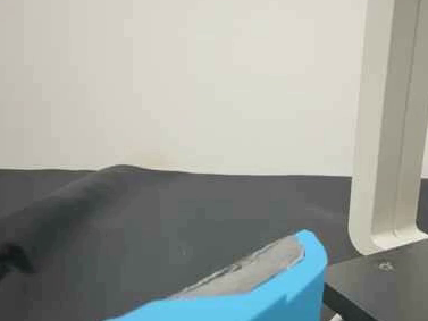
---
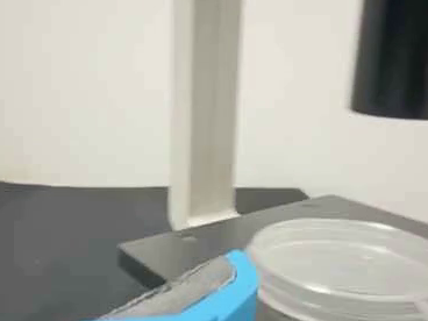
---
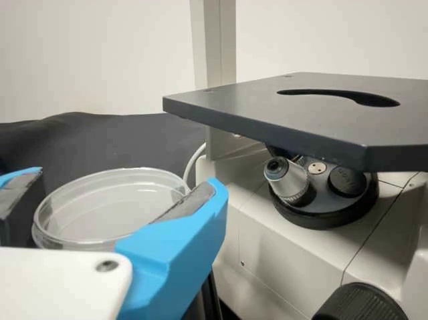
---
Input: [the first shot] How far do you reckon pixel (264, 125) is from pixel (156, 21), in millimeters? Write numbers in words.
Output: Three hundred seven millimetres
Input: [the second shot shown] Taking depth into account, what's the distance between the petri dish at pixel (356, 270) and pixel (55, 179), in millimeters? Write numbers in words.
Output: Nine hundred thirty-two millimetres
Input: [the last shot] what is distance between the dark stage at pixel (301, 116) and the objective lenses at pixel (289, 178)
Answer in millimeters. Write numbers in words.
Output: Forty-five millimetres
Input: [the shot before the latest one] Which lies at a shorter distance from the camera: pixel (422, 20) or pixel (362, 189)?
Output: Pixel (422, 20)
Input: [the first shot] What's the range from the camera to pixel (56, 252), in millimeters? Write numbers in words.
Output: Six hundred ninety-nine millimetres
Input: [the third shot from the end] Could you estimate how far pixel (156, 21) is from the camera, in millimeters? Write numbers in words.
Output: One thousand thirty-seven millimetres
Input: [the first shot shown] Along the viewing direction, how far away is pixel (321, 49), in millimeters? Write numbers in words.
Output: One thousand one millimetres
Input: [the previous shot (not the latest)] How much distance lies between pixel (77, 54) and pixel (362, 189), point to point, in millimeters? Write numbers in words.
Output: Six hundred fifty-one millimetres
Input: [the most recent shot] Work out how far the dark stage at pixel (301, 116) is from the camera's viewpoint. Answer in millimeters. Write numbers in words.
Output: One hundred fifty-one millimetres
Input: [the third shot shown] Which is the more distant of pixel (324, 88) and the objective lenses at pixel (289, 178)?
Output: Pixel (324, 88)
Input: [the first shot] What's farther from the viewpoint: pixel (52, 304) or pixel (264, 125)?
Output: Pixel (264, 125)
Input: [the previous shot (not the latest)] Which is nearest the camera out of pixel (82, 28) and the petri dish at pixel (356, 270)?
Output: The petri dish at pixel (356, 270)
